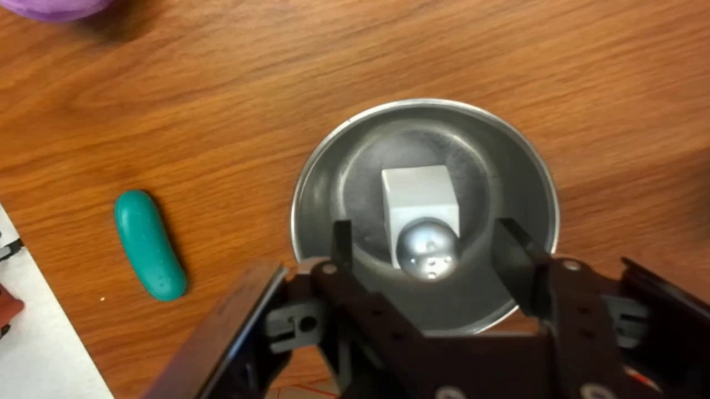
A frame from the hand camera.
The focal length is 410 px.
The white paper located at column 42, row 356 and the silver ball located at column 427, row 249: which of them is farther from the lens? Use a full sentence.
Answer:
Between the white paper located at column 42, row 356 and the silver ball located at column 427, row 249, the greater distance from the camera belongs to the white paper.
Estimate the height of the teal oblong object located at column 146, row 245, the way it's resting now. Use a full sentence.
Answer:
In this pose, the height of the teal oblong object located at column 146, row 245 is 0.025 m.
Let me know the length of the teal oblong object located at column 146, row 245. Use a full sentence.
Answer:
The longest side of the teal oblong object located at column 146, row 245 is approximately 0.071 m.
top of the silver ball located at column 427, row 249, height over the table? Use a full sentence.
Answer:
The top of the silver ball located at column 427, row 249 is 0.072 m above the table.
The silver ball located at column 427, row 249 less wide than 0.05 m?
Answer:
Yes.
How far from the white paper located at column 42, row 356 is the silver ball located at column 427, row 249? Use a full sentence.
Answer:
The straight-line distance between the silver ball located at column 427, row 249 and the white paper located at column 42, row 356 is 1.551 m.
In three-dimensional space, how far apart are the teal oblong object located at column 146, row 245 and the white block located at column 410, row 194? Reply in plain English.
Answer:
Straight-line distance, the teal oblong object located at column 146, row 245 to the white block located at column 410, row 194: 0.155 m.
